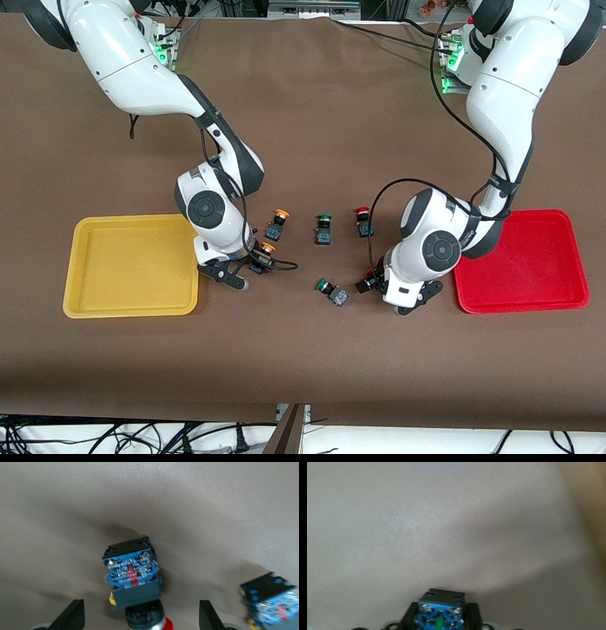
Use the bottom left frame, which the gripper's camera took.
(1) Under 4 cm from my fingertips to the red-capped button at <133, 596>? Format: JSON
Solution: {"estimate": true}
